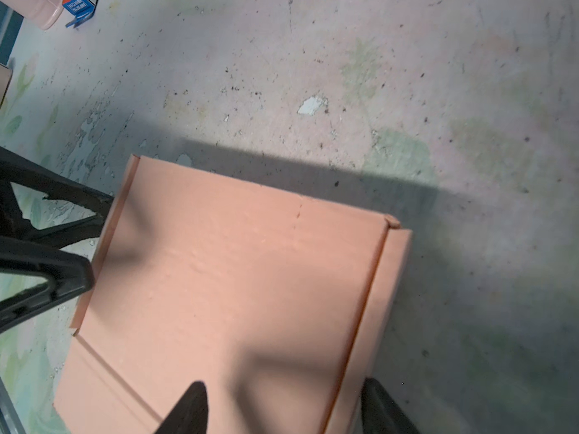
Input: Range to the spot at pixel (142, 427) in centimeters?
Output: 11.7
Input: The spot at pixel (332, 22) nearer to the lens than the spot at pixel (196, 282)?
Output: No.
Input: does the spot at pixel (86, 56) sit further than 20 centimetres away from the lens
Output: Yes.
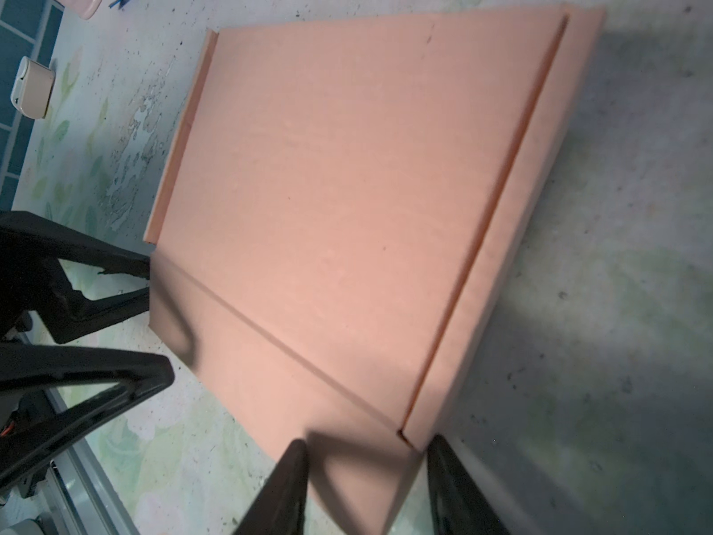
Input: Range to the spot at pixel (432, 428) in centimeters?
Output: 7.3
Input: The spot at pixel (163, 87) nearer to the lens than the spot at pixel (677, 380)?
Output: No.
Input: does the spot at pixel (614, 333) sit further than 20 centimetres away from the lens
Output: No.
